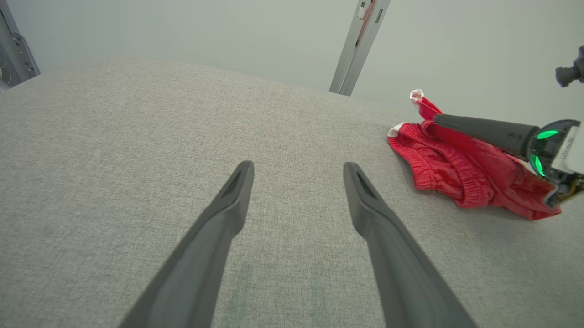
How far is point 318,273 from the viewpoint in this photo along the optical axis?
0.160m

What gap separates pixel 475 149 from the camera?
23.4 centimetres

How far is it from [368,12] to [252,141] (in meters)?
0.560

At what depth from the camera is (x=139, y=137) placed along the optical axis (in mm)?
219

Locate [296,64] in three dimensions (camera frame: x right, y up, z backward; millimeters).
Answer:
(16, 283, -681)

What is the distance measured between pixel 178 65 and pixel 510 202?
49.6 centimetres

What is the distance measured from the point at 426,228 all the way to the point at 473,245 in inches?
1.87

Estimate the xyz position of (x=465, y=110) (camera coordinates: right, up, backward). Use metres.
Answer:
(0.609, 0.158, -0.761)

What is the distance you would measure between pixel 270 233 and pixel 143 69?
33.3cm

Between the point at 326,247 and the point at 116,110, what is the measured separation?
26.7 centimetres

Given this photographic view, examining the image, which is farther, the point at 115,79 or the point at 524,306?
the point at 115,79

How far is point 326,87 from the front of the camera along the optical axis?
724 millimetres

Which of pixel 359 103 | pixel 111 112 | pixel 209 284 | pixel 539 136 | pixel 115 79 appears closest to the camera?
pixel 209 284

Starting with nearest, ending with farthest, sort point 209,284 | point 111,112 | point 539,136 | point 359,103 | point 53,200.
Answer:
point 209,284
point 53,200
point 539,136
point 111,112
point 359,103

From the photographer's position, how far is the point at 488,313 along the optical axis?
0.162m

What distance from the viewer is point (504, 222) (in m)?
0.235

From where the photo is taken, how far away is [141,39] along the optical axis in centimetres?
64.9

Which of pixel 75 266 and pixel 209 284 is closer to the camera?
pixel 209 284

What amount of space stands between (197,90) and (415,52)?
2.098 ft

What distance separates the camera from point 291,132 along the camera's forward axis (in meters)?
0.272

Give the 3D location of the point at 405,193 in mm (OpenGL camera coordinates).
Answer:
(121, -40, -233)

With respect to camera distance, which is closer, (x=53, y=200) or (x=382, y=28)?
(x=53, y=200)

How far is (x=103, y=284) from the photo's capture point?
129 millimetres
